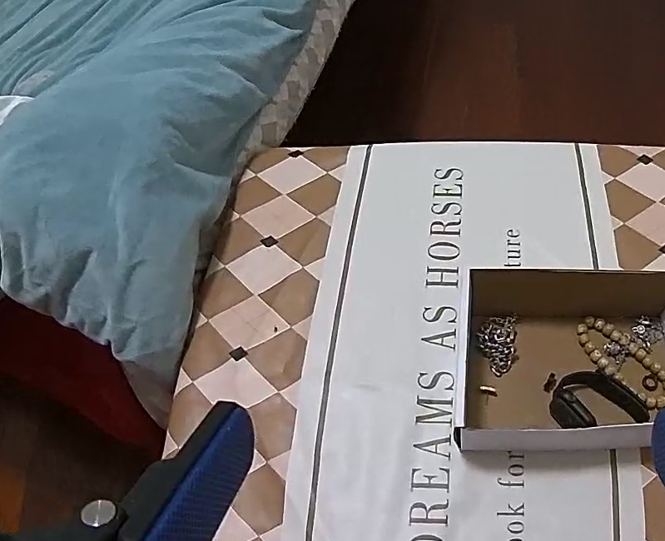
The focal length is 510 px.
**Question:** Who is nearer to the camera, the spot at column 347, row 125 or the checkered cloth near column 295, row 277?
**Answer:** The checkered cloth near column 295, row 277.

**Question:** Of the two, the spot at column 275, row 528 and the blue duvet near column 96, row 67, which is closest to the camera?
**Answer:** The spot at column 275, row 528.

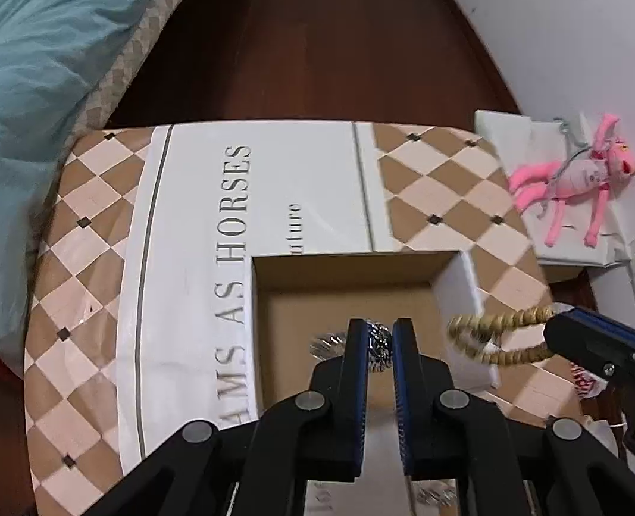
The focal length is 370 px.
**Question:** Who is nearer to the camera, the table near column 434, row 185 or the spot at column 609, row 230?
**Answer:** The table near column 434, row 185.

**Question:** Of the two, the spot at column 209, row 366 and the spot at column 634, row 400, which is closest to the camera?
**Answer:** The spot at column 634, row 400.

